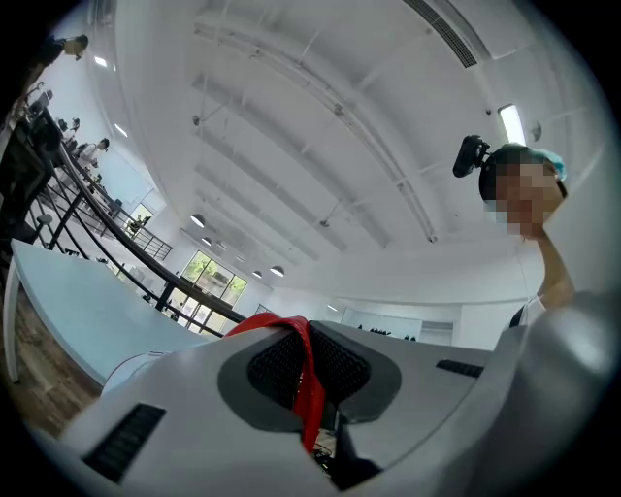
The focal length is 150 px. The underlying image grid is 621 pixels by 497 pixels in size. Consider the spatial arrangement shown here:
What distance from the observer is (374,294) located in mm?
3414

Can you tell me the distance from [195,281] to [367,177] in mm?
9581

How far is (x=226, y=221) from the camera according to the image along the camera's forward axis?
6.427m

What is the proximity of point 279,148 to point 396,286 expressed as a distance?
12.777ft

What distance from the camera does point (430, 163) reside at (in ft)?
5.494

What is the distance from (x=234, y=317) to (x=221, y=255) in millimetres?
8025

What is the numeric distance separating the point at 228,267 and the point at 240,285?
1310mm

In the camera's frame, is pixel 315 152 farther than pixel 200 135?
No

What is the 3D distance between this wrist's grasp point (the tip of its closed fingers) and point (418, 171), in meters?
2.578

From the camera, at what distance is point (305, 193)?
3721 millimetres

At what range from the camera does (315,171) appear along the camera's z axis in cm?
283.1

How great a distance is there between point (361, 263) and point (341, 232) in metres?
1.138

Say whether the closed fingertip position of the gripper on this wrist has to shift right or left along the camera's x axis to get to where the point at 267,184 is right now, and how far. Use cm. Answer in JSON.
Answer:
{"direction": "left", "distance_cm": 122.5}

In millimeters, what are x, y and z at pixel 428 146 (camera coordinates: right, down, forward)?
(1683, -1468, 1493)

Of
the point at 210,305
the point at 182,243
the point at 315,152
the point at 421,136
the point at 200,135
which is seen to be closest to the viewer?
the point at 210,305

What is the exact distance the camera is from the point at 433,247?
9.112 ft

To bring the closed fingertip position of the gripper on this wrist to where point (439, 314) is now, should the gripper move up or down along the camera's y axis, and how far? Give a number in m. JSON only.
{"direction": "down", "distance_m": 1.799}

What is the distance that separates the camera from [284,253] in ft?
22.922

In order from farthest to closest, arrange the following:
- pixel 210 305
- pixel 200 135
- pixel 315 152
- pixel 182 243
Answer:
pixel 182 243 > pixel 200 135 > pixel 315 152 > pixel 210 305

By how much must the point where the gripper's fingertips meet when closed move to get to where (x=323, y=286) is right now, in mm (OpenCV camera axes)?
(461, 1299, 4967)

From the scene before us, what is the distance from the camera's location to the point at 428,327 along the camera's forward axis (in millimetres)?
3654

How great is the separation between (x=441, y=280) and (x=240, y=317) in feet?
11.219

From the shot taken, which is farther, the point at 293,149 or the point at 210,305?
the point at 293,149

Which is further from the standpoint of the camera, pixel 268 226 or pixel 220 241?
pixel 220 241

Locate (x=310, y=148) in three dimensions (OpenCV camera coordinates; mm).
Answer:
(13, -1952, 2509)

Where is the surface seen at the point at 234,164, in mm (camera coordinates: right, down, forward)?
(-2136, -2374, 3522)

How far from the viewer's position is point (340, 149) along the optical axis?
2.307 metres
